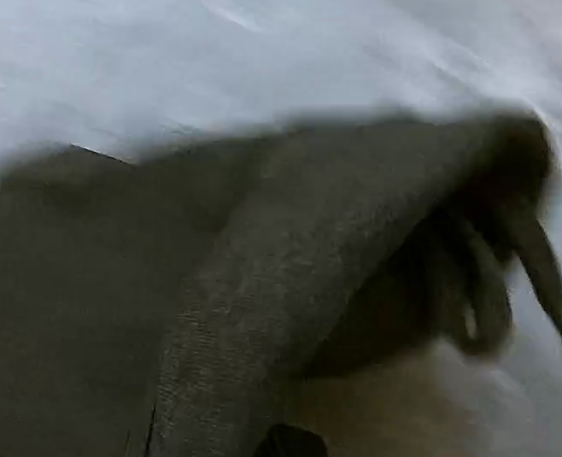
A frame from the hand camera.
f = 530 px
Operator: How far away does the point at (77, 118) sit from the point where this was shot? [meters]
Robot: Around 0.370 meters
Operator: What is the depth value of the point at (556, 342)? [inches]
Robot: Around 6.3 inches
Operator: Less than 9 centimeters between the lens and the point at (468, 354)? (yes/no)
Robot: No
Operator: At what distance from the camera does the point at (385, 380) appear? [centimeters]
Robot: Around 18.4 centimeters
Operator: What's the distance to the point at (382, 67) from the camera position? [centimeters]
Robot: Around 25.2 centimeters
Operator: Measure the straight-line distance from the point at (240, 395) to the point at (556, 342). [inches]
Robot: Around 5.1 inches
